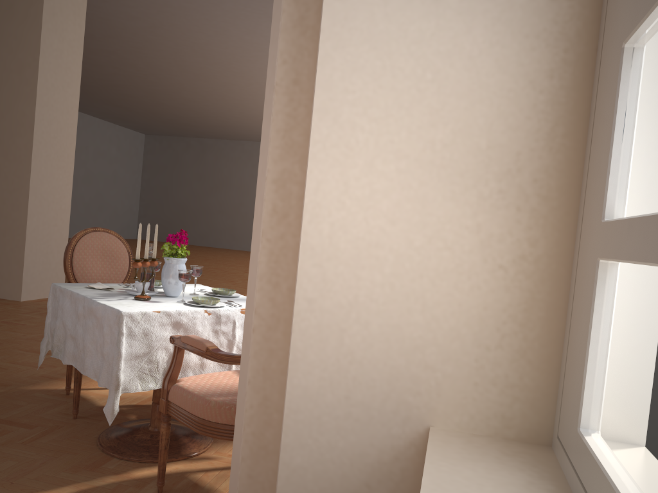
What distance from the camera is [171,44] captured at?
9927mm

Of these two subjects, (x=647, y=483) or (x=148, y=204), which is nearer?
(x=647, y=483)

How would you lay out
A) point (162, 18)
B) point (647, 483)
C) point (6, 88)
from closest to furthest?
point (647, 483) → point (6, 88) → point (162, 18)

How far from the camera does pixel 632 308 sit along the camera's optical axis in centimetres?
48

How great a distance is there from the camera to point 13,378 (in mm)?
3337

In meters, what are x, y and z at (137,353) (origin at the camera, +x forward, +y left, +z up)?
(2.11, 0.71, -0.37)

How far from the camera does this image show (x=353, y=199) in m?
0.76

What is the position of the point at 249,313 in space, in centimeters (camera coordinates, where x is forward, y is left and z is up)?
(100, 14, -11)

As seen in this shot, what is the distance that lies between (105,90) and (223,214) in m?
7.41

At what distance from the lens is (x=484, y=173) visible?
0.72m

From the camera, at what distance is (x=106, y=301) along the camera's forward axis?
225cm

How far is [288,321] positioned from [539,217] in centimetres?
45

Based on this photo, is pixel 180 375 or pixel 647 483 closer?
pixel 647 483

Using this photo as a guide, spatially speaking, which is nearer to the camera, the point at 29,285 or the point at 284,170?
the point at 284,170

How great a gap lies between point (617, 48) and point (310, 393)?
21.7 inches

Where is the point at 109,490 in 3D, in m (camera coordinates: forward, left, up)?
(2.12, 0.82, -0.88)

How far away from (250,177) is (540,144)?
67.3ft

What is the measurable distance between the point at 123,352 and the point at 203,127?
57.4 feet

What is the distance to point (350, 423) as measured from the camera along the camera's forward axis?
30.2 inches

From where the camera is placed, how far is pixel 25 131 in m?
5.86

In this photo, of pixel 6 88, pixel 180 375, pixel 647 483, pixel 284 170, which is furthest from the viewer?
pixel 6 88

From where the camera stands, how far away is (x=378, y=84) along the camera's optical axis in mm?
749

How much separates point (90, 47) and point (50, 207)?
18.8 ft
